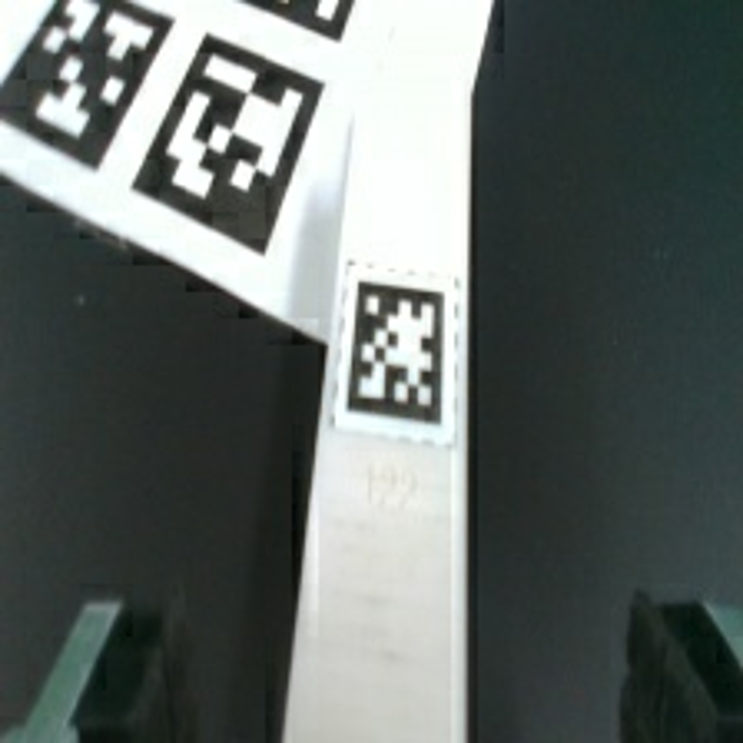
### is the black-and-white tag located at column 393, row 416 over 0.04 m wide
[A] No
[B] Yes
[A] No

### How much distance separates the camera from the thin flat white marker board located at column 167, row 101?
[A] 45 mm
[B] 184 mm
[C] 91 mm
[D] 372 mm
[B] 184 mm

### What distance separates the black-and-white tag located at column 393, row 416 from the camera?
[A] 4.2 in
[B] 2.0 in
[A] 4.2 in

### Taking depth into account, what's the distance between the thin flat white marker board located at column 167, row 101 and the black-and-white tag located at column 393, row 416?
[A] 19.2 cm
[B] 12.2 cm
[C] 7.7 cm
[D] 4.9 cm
[B] 12.2 cm

